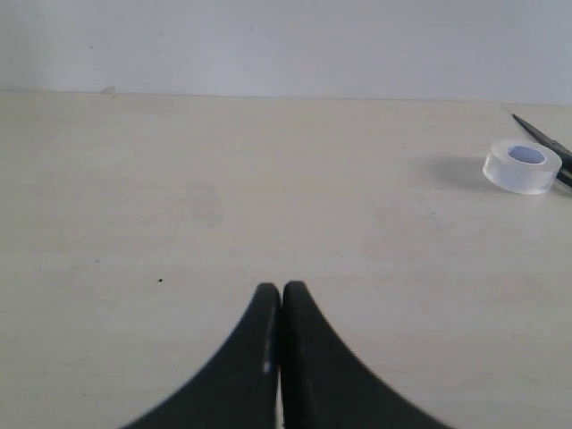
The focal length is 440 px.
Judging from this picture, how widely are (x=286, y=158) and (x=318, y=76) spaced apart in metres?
0.193

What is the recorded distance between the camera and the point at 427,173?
51.5cm

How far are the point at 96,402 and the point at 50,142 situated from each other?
372 millimetres

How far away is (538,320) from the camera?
34.1 cm

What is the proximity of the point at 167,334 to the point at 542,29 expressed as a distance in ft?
2.087

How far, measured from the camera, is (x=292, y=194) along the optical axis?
0.470 metres

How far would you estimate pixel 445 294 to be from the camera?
1.179 feet

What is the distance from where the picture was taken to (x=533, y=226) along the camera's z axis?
43.9 centimetres

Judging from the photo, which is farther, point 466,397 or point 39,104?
point 39,104

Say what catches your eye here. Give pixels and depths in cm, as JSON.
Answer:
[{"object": "table", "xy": [179, 178], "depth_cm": 48.7}, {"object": "tape roll", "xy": [522, 164], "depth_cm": 47.2}]

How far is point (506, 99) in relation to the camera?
0.689 meters

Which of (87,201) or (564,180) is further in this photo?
(564,180)

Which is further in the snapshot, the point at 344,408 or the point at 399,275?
the point at 399,275

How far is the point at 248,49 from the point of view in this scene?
63.8 centimetres

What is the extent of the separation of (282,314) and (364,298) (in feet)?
0.880

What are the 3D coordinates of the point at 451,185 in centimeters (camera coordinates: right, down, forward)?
(18.7, -1.3, 49.6)

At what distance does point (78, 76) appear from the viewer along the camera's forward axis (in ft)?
2.166

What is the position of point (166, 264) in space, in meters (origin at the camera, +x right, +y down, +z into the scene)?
(-0.100, 0.057, 0.375)
